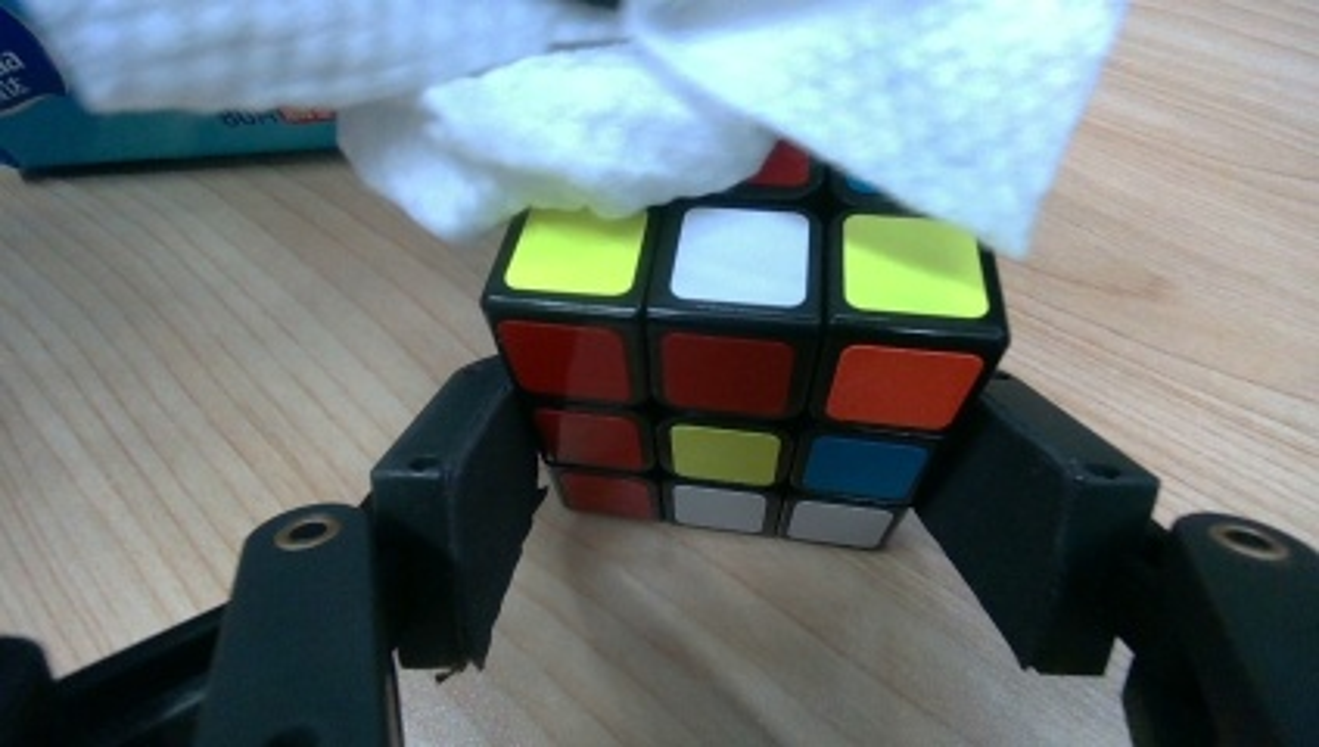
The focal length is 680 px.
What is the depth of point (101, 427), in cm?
13.5
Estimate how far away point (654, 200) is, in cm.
7.1
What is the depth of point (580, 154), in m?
0.074
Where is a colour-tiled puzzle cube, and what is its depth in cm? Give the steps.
Pixel: (754, 334)
Opposite edges: (483, 302), (991, 370)
Apparent size = sqrt((991 - 483)**2 + (370 - 302)**2) = 513 px
Real size ~ 5.0 cm
Depth = focal length * real size / apparent size = 680 * 5.0 / 513 = 6.6 cm
